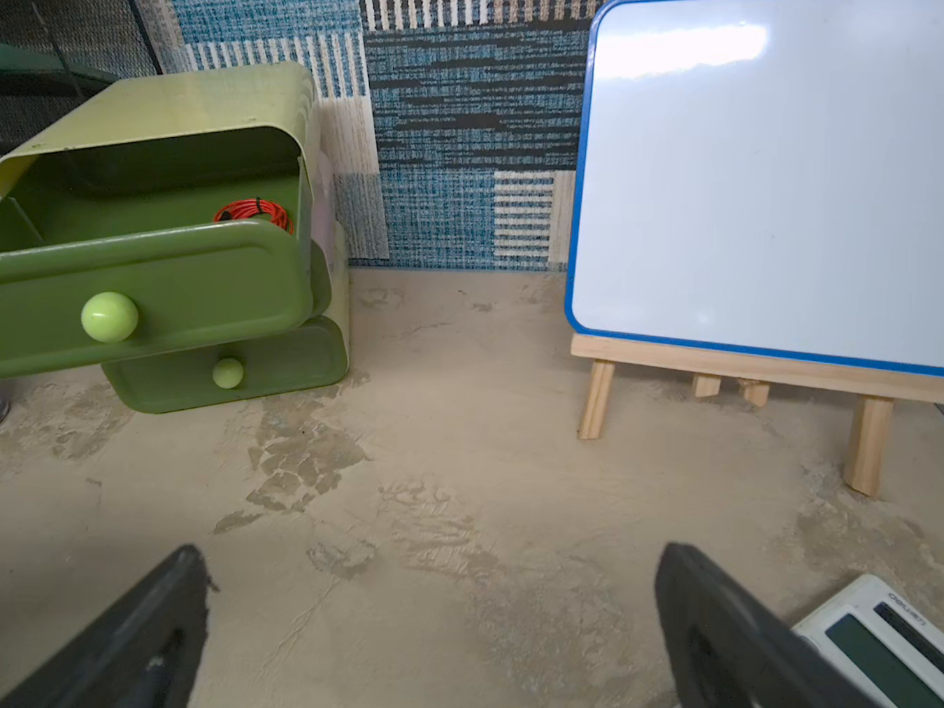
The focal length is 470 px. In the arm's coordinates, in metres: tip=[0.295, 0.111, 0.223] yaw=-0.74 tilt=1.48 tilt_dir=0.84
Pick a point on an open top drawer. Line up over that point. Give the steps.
Open top drawer: at (98, 297)
Going straight down, the gripper lands: below the image
Offset right in the image ≈ -0.177 m
Offset up in the image ≈ 0.152 m
Image right, in the arm's axes = (cos(yaw), sin(yaw)) = (cos(-0.74), sin(-0.74)) = (0.738, -0.674)
Image up, in the arm's axes = (-sin(yaw), cos(yaw)) = (0.674, 0.738)
Move = offset right × image right + offset up × image up = -0.177 × (0.738, -0.674) + 0.152 × (0.674, 0.738) = (-0.028, 0.231) m
New position = tip + move = (0.295, 0.111) + (-0.028, 0.231) = (0.267, 0.342) m
Length of the move = √((-0.028)² + 0.231²) = 0.233 m
Already lined up (within 0.02 m)? 0.233 ≥ 0.02, so no
